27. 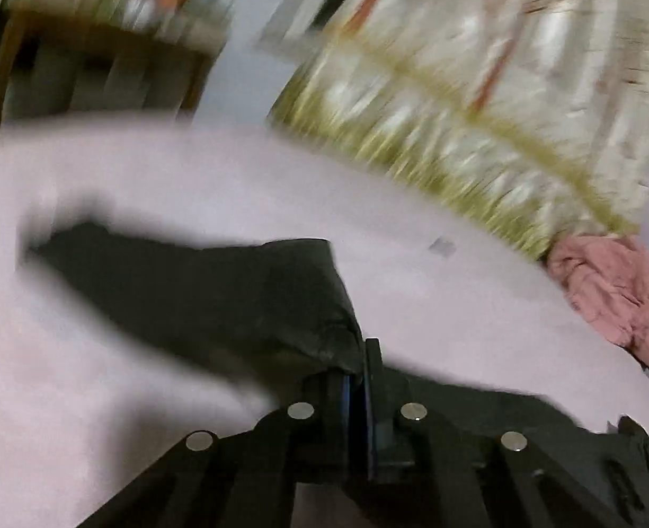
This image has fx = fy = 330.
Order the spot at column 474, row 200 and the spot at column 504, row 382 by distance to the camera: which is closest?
spot at column 504, row 382
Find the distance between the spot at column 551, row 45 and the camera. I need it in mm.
807
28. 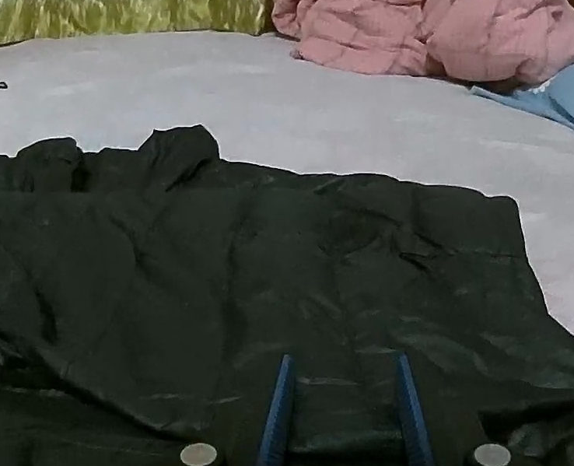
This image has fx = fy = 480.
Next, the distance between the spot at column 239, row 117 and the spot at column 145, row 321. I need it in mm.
404
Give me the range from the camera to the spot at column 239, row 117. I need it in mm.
554
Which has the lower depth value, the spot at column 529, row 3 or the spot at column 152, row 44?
spot at column 529, row 3
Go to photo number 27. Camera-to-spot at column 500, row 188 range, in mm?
1076
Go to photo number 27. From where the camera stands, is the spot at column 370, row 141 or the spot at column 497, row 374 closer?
spot at column 497, row 374
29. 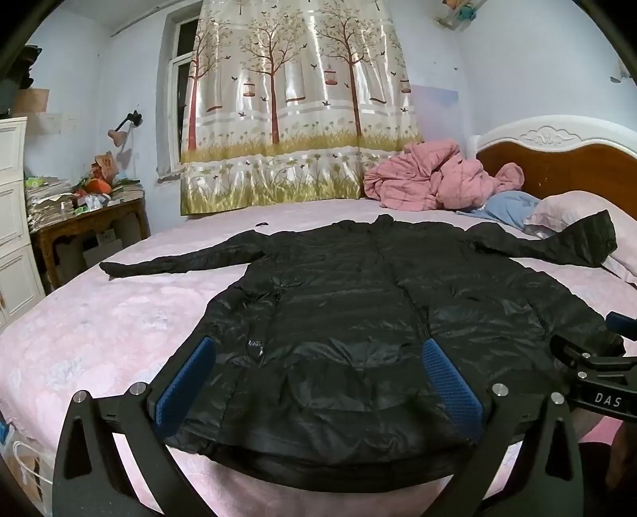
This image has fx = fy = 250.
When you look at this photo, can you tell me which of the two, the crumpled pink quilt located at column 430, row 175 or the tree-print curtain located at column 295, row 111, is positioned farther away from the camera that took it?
tree-print curtain
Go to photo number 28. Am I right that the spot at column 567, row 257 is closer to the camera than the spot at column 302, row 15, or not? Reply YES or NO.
YES
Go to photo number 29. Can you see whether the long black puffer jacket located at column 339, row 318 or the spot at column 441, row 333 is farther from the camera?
long black puffer jacket located at column 339, row 318
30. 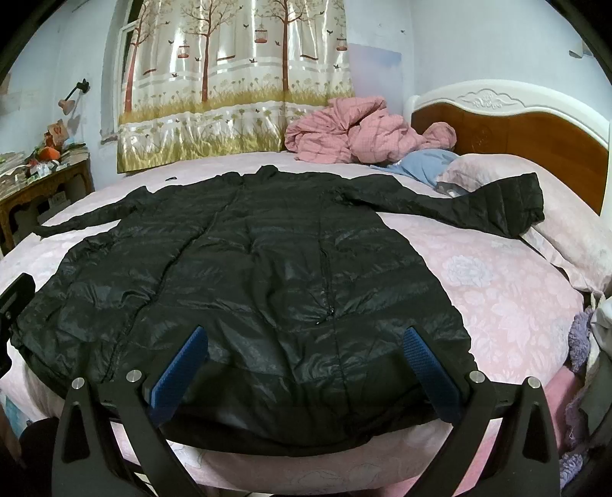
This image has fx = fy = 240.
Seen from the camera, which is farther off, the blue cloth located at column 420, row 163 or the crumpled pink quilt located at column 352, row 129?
crumpled pink quilt
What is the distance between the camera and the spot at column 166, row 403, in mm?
63
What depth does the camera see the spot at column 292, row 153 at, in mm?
1263
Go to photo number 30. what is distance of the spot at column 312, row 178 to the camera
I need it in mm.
625
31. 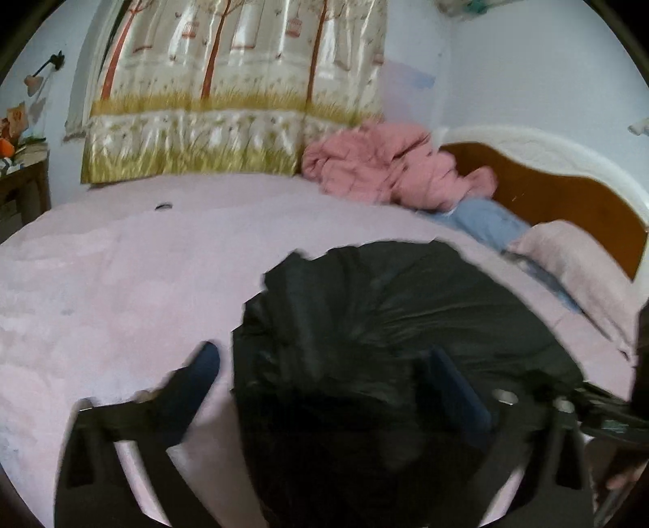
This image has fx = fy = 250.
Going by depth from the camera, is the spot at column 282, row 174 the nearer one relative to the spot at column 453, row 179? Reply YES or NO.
NO
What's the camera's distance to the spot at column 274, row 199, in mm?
772
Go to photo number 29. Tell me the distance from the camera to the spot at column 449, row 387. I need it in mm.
79
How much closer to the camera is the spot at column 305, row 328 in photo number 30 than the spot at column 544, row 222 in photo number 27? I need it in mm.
832
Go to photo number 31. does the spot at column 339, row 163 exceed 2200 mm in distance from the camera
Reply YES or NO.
NO
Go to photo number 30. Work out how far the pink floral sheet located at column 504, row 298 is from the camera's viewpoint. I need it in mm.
202
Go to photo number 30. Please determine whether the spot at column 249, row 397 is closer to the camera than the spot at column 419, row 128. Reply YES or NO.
YES
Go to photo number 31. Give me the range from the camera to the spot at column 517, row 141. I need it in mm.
804
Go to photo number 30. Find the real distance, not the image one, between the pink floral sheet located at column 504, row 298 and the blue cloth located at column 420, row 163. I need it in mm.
722
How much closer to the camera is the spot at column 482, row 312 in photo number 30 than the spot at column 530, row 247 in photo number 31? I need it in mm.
329
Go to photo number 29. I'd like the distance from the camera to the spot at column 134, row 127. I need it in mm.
1243
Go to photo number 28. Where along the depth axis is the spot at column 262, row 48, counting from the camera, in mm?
1022
